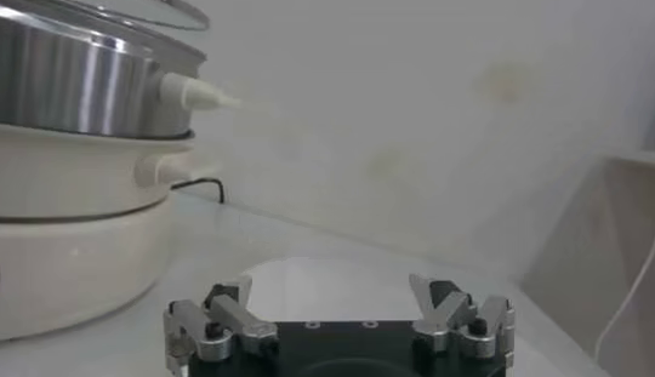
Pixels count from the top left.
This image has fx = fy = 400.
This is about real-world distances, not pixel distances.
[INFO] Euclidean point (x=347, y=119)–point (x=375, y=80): 3.1 inches
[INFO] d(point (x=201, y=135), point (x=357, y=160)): 10.8 inches
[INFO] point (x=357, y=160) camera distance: 27.4 inches
